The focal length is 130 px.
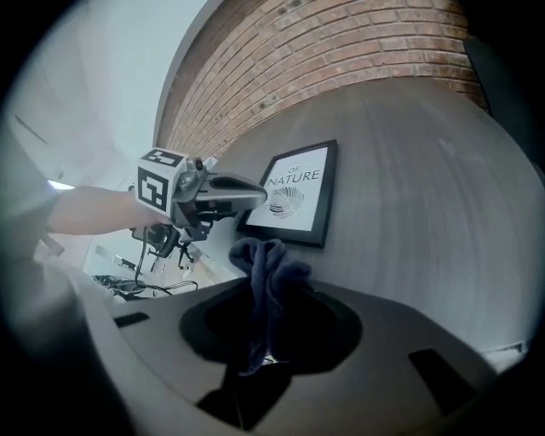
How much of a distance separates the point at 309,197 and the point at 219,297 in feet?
0.55

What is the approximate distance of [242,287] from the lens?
8.1cm

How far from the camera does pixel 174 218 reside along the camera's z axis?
0.527ft

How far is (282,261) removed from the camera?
3.79 inches

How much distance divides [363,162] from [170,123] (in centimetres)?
167.4

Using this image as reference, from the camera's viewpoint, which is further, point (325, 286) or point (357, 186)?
point (357, 186)

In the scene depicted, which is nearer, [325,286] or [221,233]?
[325,286]

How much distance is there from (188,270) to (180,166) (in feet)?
7.41

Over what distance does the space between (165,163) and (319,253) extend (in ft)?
0.75

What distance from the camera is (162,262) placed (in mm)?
2800

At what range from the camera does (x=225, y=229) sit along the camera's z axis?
0.940ft

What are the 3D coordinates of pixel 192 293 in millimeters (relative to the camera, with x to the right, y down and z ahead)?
(-47, 47, 64)

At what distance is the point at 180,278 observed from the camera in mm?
1805

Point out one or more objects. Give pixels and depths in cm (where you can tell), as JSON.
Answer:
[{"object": "brick wall", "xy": [341, 60]}, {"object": "cloth", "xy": [266, 266], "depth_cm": 9.6}]

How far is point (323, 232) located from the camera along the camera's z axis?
0.477ft

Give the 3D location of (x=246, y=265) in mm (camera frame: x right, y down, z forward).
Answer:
(-21, 42, 105)

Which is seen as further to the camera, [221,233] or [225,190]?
[221,233]

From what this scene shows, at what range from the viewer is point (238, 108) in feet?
2.25
